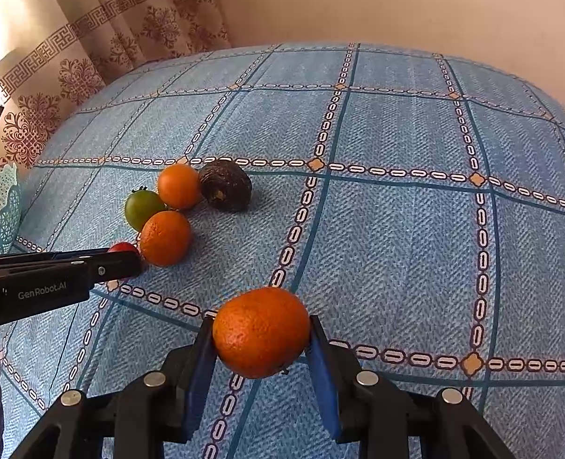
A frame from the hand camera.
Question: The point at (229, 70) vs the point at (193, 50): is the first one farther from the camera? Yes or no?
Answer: no

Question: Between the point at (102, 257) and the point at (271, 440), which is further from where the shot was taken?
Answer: the point at (102, 257)

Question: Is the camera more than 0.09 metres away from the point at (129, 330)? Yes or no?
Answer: yes

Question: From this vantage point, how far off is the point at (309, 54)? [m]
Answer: 0.352 metres

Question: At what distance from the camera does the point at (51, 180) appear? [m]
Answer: 0.304 metres

